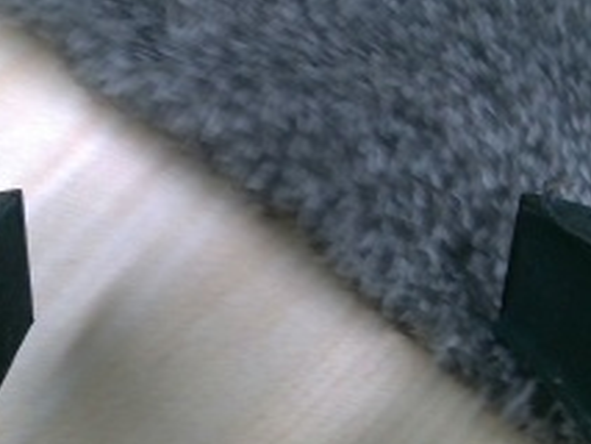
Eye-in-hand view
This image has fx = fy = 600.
Q1. Distance from camera to the towel near x=459, y=29: does it exceed 27 cm? Write 1 for yes and 0 for no.
A1. 0

Q2. Calculate the distance from the towel near x=459, y=29 to the point at x=98, y=65. (Unit: cm) Reply in plain English.
A2. The 3D distance between the towel near x=459, y=29 and the point at x=98, y=65 comes to 6.9 cm.

Q3. Estimate the distance from the camera to the point at x=98, y=65. (Unit: cm) Reply in plain English.
A3. In this image, the depth of the point at x=98, y=65 is roughly 10.8 cm.

Q4. Depth reading at the point at x=495, y=301? (Unit: cm) Reply in plain English.
A4. The distance from the camera to the point at x=495, y=301 comes out to 10.0 cm.

Q5. Is the point at x=503, y=240 more than 20 cm from where the picture was taken? Write 1 for yes and 0 for no.
A5. 0

Q6. quick q: the point at x=276, y=18 under 7 cm from the cam? Write 1 for yes and 0 for no.
A6. 0

